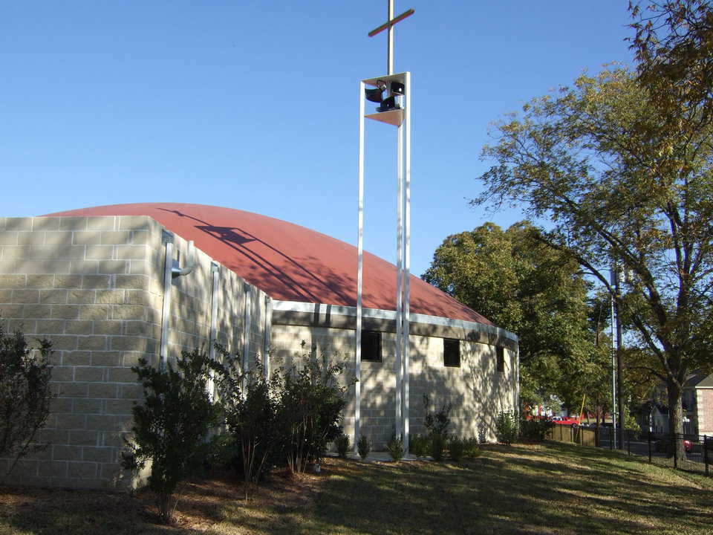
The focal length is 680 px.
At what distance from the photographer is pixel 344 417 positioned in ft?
53.8

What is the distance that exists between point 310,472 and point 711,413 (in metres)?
44.5

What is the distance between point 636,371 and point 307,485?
21560mm

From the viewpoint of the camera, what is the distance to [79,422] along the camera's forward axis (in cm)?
852

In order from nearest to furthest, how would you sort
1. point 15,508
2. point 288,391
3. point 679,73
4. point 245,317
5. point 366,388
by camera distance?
point 15,508
point 679,73
point 288,391
point 245,317
point 366,388

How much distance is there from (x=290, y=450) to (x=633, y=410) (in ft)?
202

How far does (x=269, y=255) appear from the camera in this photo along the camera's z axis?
63.0ft

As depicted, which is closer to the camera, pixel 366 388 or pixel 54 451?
pixel 54 451

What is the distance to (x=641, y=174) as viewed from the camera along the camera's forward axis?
55.7 ft

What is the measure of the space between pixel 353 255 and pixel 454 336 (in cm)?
582

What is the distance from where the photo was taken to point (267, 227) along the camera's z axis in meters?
22.5

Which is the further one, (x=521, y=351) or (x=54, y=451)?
(x=521, y=351)

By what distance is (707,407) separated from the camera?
4797 cm

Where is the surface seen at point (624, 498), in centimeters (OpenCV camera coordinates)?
(469, 402, 1178)

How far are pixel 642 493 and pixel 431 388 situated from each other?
650cm

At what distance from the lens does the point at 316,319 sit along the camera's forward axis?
16.3m

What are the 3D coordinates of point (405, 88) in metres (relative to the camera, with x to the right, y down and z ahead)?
(1.15, -4.23, 15.91)

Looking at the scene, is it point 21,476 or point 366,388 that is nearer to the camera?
point 21,476

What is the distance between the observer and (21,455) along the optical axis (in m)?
8.29

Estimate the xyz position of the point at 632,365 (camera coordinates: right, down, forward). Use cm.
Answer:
(1118, 396, 2734)

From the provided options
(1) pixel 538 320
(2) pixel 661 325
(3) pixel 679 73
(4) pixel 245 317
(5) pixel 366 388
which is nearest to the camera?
(3) pixel 679 73

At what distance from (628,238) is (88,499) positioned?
17.6 meters

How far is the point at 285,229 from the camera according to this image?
23016 mm
